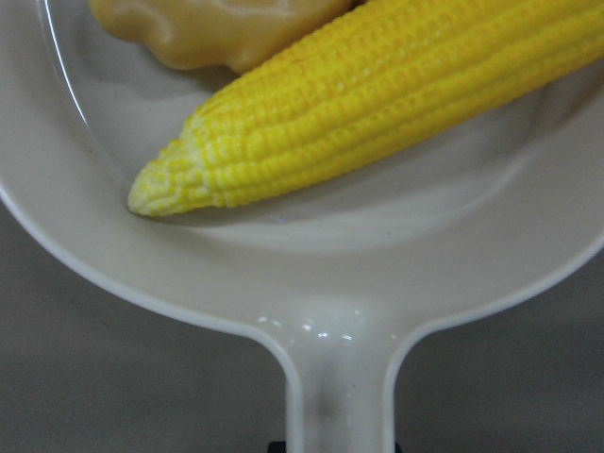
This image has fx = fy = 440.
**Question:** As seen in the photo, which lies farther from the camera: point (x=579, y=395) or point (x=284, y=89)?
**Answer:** point (x=579, y=395)

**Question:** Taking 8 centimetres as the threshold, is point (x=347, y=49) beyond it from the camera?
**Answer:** Yes

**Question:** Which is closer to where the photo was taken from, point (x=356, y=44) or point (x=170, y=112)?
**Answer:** point (x=356, y=44)

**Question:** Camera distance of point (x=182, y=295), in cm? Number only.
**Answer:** 13.5

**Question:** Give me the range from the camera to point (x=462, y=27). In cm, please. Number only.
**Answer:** 13.2

